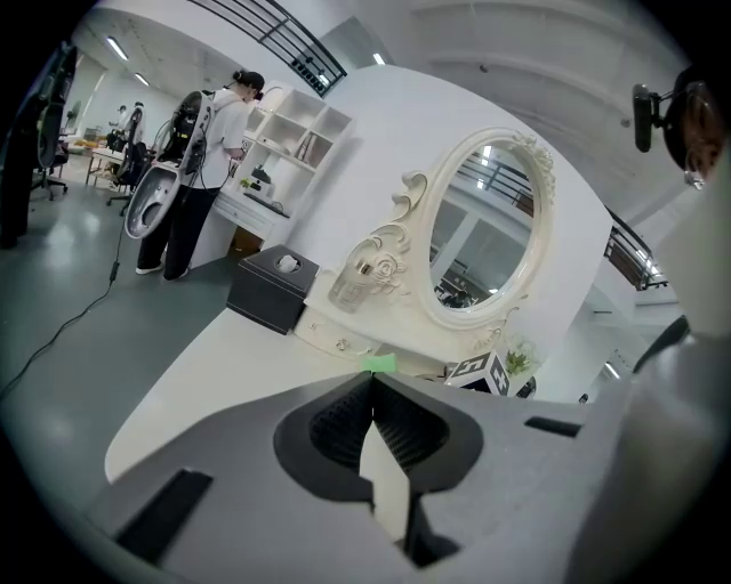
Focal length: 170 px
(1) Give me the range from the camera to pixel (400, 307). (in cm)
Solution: about 45.6 centimeters
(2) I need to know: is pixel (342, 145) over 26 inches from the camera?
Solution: yes
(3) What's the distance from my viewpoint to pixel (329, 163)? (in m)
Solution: about 1.423 meters
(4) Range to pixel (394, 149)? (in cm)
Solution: about 128.6 centimeters
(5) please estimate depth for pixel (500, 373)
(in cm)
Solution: about 18.6 centimeters
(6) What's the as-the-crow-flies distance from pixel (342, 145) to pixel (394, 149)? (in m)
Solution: about 0.547 meters
